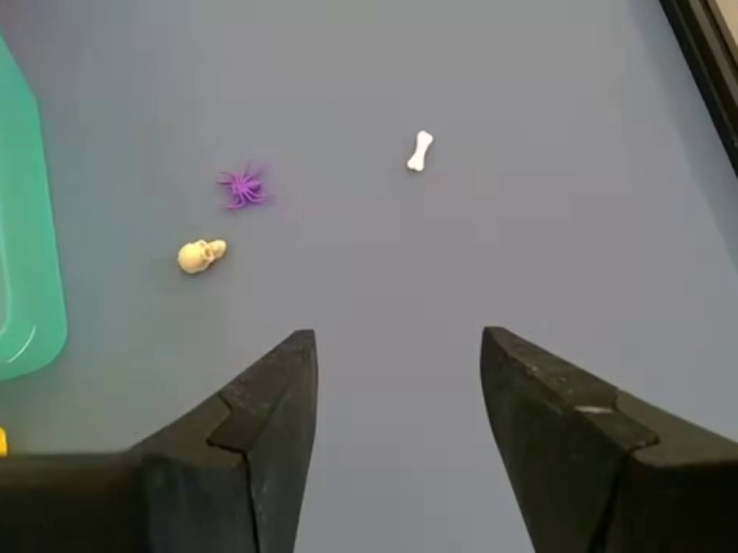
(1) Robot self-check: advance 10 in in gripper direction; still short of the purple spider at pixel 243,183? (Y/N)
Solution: N
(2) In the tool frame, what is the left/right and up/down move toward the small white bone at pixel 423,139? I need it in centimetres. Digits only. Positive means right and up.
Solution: [+3.4, +2.9]
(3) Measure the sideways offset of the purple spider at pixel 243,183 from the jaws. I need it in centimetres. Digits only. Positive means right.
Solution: -6.9
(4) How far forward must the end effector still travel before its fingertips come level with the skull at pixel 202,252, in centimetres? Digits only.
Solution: 15.0
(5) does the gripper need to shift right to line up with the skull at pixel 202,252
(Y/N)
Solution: N
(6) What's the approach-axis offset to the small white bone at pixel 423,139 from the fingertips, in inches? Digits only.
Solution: 8.2
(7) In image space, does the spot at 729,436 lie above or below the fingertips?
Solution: below
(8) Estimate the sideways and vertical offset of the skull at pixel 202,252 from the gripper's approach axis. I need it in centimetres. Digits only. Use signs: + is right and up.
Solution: [-8.6, -2.3]
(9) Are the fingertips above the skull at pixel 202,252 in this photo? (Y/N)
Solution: N
